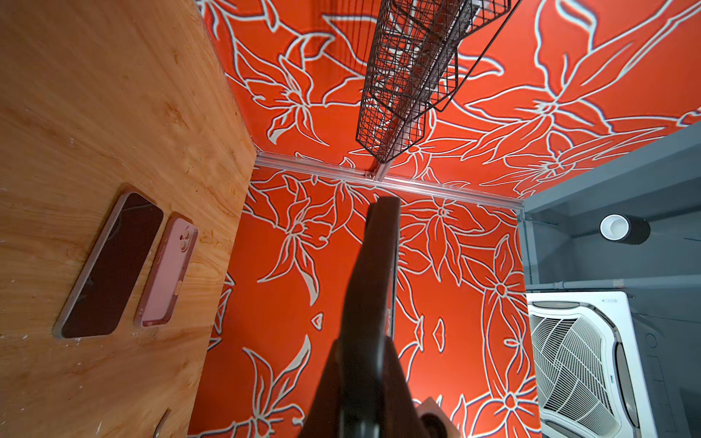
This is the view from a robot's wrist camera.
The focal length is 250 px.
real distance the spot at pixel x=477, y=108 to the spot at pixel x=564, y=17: 18.7 cm
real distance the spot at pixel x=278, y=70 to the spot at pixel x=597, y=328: 225.3 cm
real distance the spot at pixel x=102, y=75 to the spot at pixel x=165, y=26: 12.0 cm
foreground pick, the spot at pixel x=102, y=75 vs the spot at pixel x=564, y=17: the spot at pixel x=102, y=75
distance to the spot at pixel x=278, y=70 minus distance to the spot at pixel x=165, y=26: 19.0 cm
